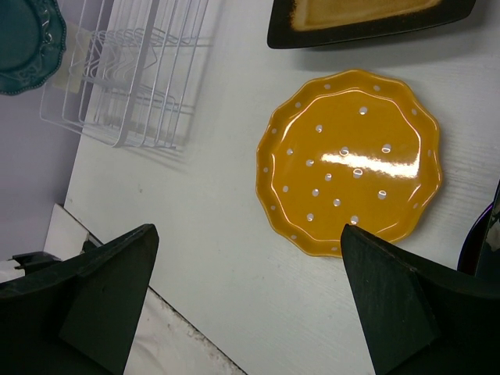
How far is the orange plate located at <348, 150> from the end effector fingertips? No need to be exact. Answer: About 0.21 meters from the orange plate located at <348, 150>.
The black square plate located at <416, 21> within 0.15 meters of the fingers' ends? (yes/no) Answer: no
